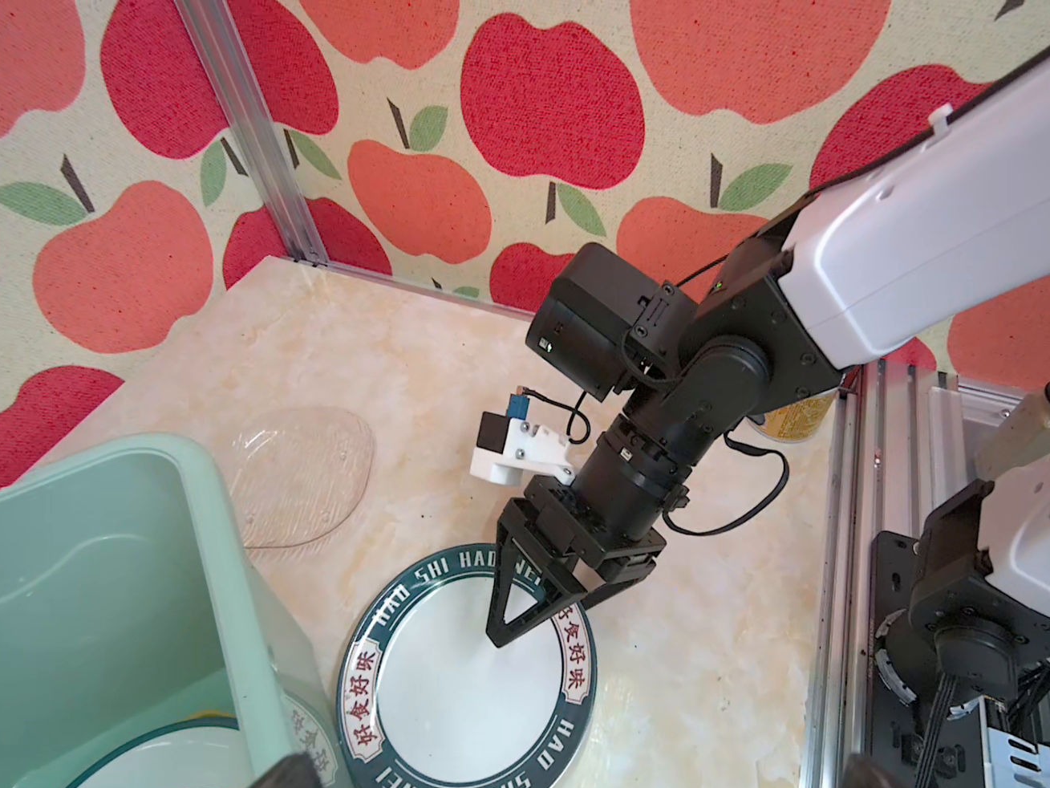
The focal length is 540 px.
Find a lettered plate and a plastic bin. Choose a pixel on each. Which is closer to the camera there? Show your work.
Lettered plate: pixel (462, 716), depth ≈ 37.7 cm
Plastic bin: pixel (71, 613), depth ≈ 30.4 cm
Depths: 30.4 < 37.7
Answer: plastic bin
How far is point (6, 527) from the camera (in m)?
0.260
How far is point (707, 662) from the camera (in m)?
0.397
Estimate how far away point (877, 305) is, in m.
0.199
